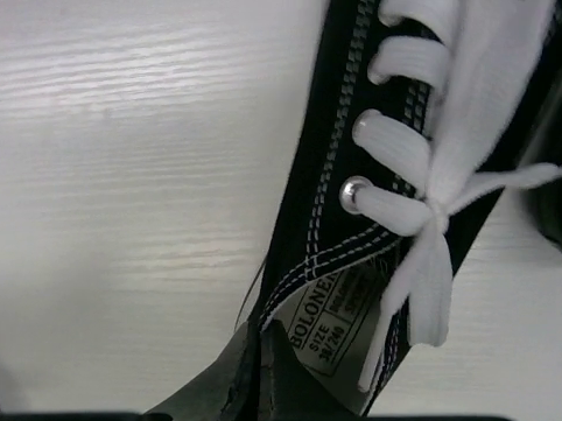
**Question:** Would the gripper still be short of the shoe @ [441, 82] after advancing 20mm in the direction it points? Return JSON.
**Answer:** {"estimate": true}

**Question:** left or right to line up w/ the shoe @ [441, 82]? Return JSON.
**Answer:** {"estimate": "right"}

